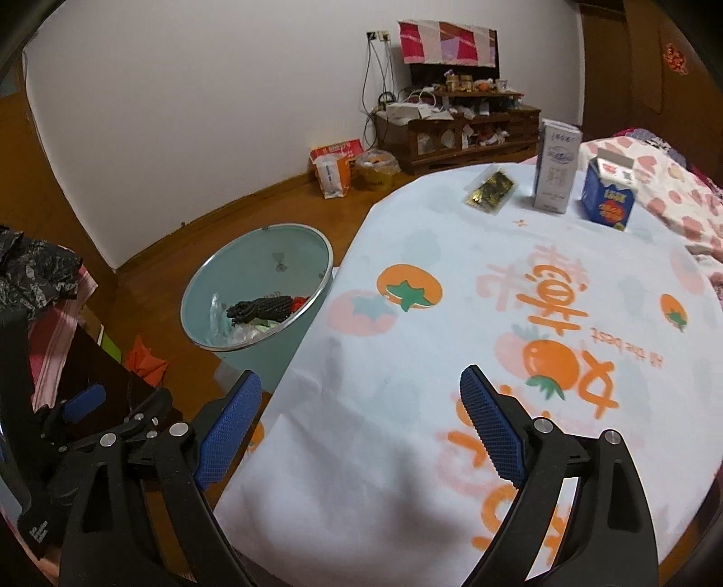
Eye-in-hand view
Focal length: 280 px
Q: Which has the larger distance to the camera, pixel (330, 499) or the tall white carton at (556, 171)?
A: the tall white carton at (556, 171)
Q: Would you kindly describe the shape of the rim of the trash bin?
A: The rim of the trash bin is round.
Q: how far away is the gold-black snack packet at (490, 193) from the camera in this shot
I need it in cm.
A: 33.4 cm
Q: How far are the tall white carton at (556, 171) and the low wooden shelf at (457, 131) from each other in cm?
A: 172.2 cm
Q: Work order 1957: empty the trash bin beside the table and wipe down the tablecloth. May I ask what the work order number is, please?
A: Work order 1957.
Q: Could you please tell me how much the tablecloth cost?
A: I'm afraid I can't tell the tablecloth's price from the photo.
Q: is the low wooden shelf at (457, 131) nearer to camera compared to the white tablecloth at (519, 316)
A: no
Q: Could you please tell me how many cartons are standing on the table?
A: There are two cartons standing on the table.
